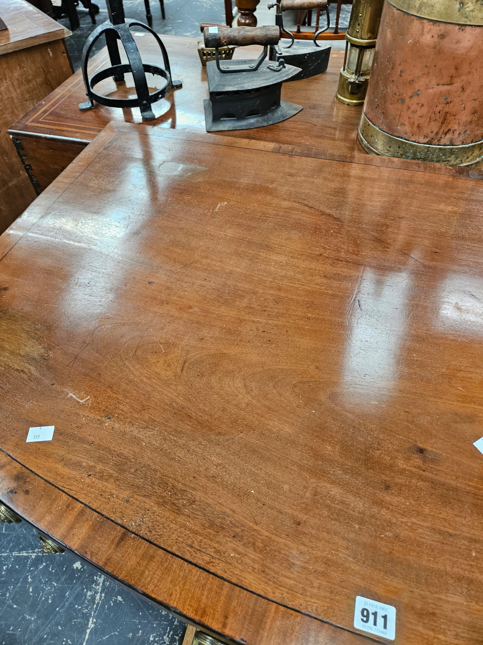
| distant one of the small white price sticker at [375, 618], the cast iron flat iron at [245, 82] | the cast iron flat iron |
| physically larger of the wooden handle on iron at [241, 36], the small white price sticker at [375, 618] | the wooden handle on iron |
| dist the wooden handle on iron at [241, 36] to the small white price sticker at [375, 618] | 96.2 cm |
